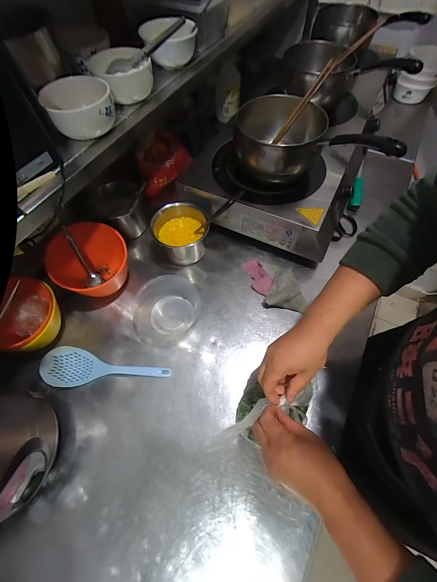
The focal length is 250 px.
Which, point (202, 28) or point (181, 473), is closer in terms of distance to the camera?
point (181, 473)

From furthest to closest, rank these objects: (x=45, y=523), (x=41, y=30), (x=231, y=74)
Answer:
(x=231, y=74) → (x=45, y=523) → (x=41, y=30)

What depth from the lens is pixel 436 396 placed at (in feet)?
0.75

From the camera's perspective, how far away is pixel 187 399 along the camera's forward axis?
495 mm

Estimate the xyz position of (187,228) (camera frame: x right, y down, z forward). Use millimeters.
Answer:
(-78, -158, 632)

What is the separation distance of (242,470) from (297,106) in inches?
30.27

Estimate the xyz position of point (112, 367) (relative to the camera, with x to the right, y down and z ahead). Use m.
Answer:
(-0.222, 0.159, 0.515)

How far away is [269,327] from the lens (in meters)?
0.56

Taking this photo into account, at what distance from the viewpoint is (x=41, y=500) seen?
0.42 meters

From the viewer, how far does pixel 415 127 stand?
1.04 meters

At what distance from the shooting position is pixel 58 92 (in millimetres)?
397

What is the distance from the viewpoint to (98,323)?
57.5 centimetres

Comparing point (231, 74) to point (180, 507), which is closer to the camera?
point (180, 507)

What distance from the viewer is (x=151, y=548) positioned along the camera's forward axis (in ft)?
1.28

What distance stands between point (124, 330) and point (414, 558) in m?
0.55

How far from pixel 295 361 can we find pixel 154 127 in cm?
69.1

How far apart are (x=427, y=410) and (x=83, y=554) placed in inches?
21.03

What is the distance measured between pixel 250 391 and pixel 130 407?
0.24m

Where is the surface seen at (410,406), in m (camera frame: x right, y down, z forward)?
(0.205, 0.123, 0.263)

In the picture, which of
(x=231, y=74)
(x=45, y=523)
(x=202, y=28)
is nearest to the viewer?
(x=45, y=523)

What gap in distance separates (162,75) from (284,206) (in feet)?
1.23

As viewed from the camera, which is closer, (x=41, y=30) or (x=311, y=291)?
(x=41, y=30)

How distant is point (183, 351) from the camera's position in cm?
53.5
